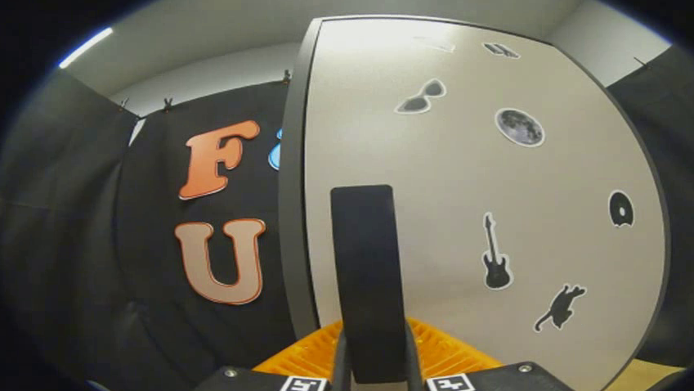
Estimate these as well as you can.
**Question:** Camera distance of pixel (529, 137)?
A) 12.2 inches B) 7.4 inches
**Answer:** B

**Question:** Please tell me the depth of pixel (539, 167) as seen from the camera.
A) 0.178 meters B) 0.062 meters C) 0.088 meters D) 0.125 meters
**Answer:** A

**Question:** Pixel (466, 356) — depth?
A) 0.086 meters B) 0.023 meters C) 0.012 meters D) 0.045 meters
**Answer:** A

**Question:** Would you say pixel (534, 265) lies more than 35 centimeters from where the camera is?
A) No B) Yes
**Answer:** A

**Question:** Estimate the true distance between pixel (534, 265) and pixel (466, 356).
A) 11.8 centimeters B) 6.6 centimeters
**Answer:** A

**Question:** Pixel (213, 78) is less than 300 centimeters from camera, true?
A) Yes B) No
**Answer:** A

